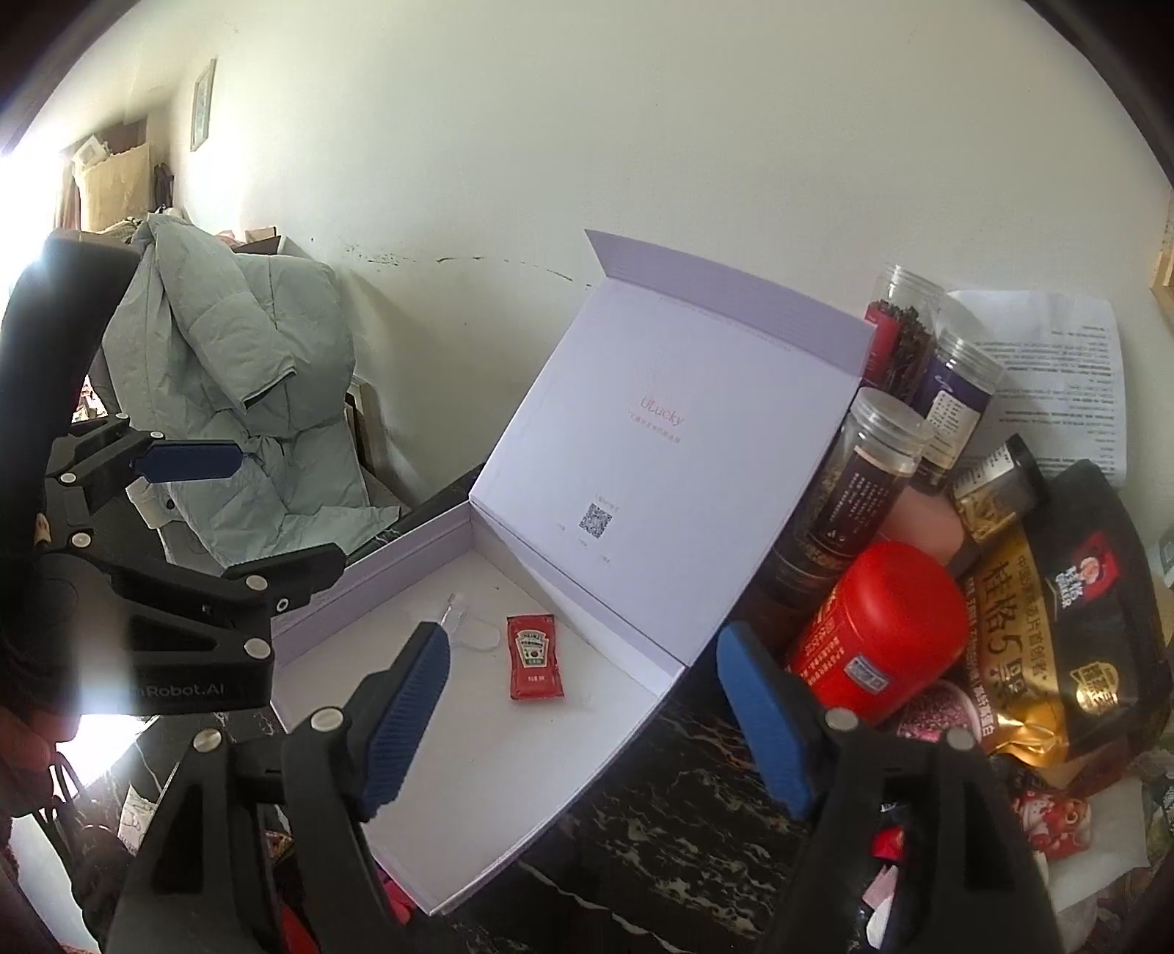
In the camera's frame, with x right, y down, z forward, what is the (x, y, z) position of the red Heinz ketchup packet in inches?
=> (-1.4, 4.9, 12.3)
